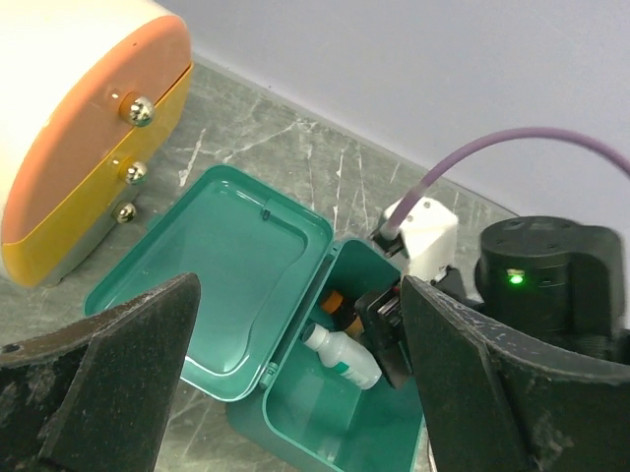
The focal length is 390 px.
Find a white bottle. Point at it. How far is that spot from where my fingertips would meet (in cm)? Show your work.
Where the fingertips would meet: pixel (317, 287), depth ≈ 14.9 cm
White bottle: pixel (342, 354), depth ≈ 44.7 cm
Ahead = object depth - fingertip depth = 44.7 - 14.9 = 29.8 cm
Right of the fingertips ≈ 3.1 cm
Down from the fingertips ≈ 11.6 cm
Straight-line distance = √(ahead² + right² + down²) = √(29.8² + 3.1² + 11.6²) = 32.1 cm
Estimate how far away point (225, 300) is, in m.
0.367
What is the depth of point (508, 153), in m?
0.721
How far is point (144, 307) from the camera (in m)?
0.106
